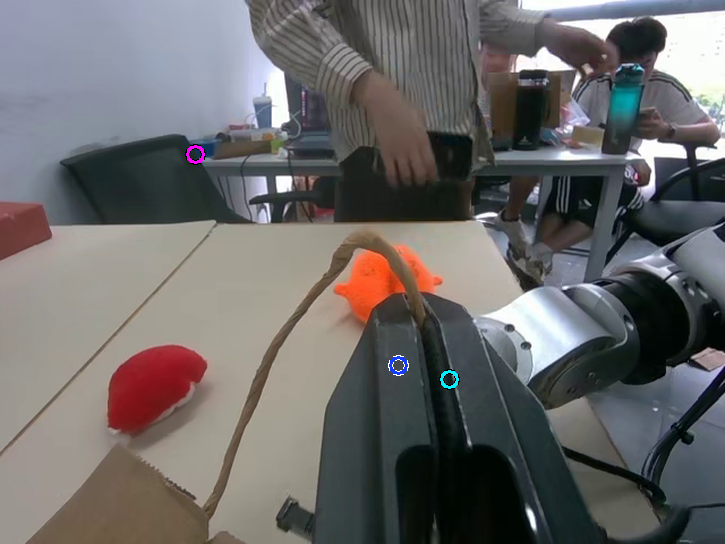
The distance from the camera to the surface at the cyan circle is 0.067m.
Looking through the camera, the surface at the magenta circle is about 1.144m away.
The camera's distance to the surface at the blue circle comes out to 0.069m.
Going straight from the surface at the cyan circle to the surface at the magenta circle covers 1.208m.
